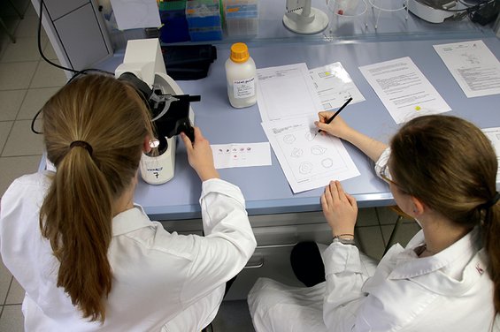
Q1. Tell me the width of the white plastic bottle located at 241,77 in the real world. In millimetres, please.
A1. 79 mm

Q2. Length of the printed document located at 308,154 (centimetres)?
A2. 26.2 cm

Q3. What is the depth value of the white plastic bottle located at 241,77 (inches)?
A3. 55.8 in

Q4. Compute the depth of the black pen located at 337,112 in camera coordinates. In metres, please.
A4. 1.418 m

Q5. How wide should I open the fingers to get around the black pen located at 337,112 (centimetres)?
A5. 0.9 cm

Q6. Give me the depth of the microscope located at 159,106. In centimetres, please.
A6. 124.7 cm

